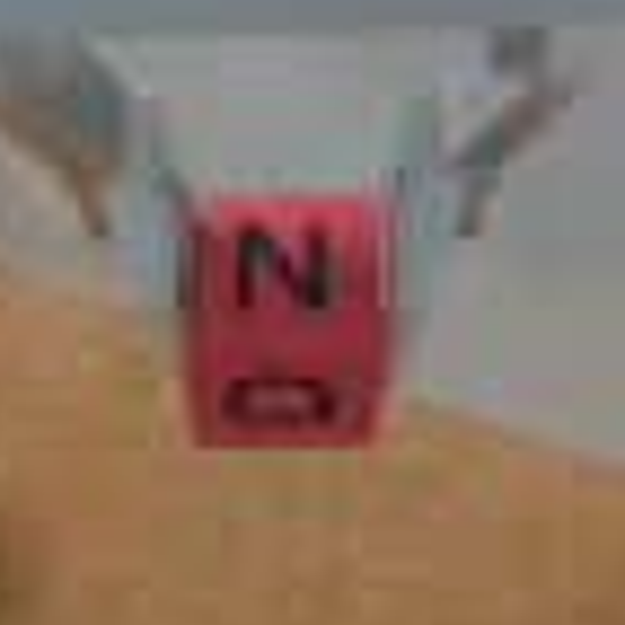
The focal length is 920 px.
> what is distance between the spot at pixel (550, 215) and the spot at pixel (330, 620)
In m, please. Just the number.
0.198
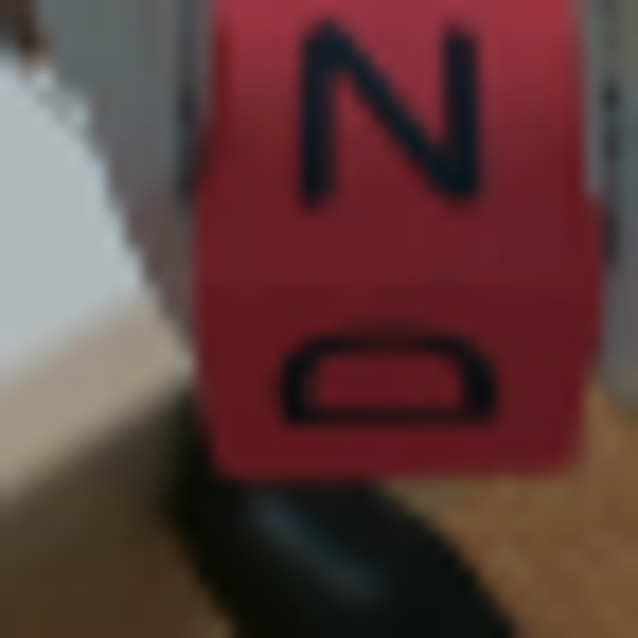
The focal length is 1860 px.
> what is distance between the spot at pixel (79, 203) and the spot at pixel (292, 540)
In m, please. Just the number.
0.074
